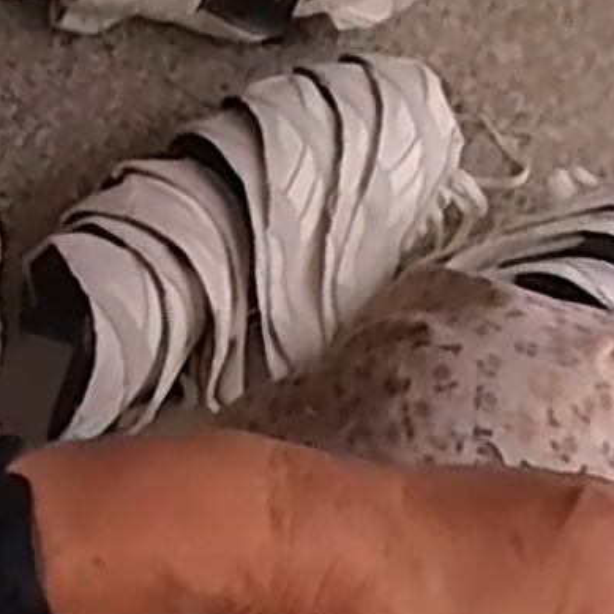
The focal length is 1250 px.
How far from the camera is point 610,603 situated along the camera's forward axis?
0.285 metres

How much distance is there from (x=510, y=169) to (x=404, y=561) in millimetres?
720

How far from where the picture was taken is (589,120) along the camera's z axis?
99.6 centimetres

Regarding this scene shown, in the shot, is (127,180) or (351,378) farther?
(127,180)

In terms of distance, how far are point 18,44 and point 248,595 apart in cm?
82.0

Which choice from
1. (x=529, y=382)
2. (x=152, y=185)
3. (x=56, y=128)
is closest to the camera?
(x=529, y=382)

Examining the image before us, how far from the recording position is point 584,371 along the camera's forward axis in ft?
1.233

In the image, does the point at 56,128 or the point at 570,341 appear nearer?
the point at 570,341

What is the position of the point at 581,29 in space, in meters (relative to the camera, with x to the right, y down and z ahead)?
(0.225, -0.229, 1.038)

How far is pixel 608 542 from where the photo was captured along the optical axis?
28.5cm

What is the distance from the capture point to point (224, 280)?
2.623ft

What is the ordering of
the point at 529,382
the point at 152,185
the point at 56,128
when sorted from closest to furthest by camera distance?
the point at 529,382 < the point at 152,185 < the point at 56,128

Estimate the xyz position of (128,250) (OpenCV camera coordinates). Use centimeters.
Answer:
(-11.1, -3.5, 76.9)

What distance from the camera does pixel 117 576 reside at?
0.924 feet

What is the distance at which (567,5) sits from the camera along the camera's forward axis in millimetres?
1049

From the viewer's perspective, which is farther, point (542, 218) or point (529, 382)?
point (542, 218)

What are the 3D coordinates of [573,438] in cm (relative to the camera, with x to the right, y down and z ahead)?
(7.6, 3.7, 36.5)

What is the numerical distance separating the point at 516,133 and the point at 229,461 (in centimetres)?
74.0

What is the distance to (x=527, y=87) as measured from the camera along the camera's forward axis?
101.2 cm

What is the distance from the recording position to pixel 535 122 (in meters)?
0.995

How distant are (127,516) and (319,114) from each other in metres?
0.598

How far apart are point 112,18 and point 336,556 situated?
2.580ft

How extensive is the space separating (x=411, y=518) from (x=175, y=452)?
0.185ft
